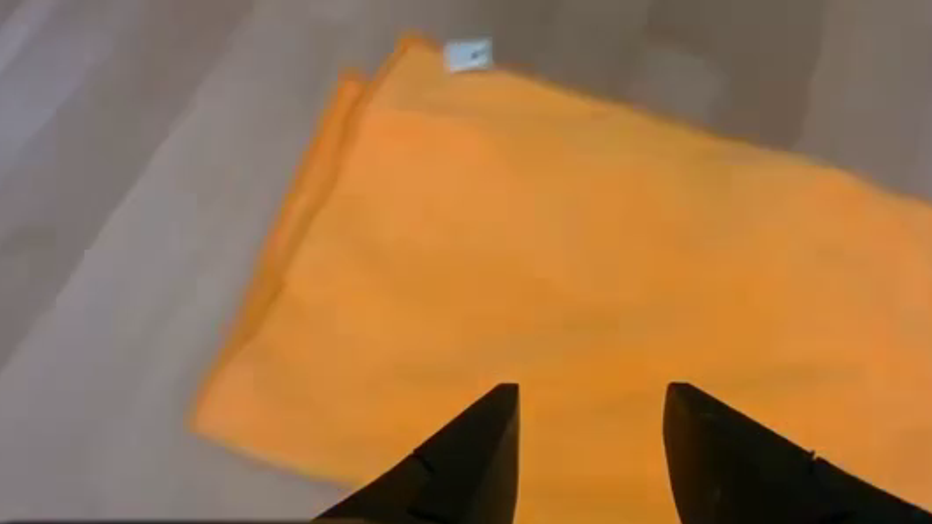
Test item: indicate whether the white tag at pixel (466,51) is located left or right of the gripper.
Answer: left
Needed: the hand-frame displacement taking the fingertips to the orange cloth at pixel (531,240).
Answer: 0.014m left, then 0.001m up, then 0.157m forward
What forward advance puts the fingertips level with the white tag at pixel (466,51)?
Answer: 0.217m
What is the up/down distance the TCP must travel in the tool frame to align with the white tag at pixel (466,51)?
Answer: 0.084m up
